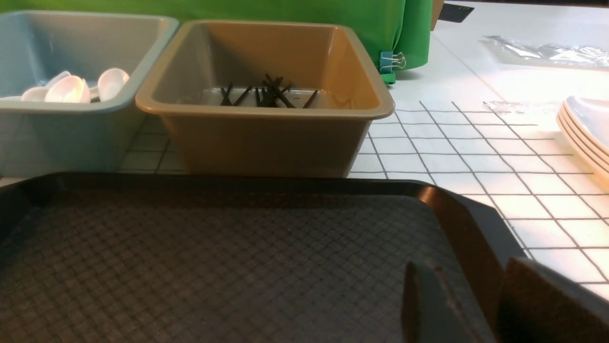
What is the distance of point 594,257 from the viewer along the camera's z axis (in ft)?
1.27

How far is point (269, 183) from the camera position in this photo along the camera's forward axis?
1.388 feet

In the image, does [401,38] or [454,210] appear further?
[401,38]

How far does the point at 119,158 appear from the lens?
0.44 metres

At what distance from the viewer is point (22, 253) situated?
336 mm

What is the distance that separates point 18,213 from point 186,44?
10.62 inches

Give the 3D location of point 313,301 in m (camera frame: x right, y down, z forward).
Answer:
(0.001, 0.088, 0.313)

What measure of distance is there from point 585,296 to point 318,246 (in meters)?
0.29

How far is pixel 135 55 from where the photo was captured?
0.61 m

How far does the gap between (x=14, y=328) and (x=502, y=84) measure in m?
0.74

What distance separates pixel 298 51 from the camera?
2.055ft

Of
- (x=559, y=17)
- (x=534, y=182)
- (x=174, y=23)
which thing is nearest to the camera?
(x=534, y=182)

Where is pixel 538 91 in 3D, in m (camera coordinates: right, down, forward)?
(0.374, -0.146, 0.718)

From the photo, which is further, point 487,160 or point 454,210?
point 487,160

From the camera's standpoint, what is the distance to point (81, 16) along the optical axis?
0.58 meters

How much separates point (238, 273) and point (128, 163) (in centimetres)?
20.8

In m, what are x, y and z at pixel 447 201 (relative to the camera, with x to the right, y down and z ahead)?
(0.126, 0.020, 0.404)

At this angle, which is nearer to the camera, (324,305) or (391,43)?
(324,305)

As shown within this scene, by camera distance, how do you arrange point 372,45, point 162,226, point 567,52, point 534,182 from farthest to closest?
point 567,52 → point 372,45 → point 534,182 → point 162,226

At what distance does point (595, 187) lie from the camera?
48.0 cm

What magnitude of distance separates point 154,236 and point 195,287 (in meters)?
0.07

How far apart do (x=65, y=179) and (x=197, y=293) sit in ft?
0.62

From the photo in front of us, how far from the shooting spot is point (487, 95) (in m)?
0.69
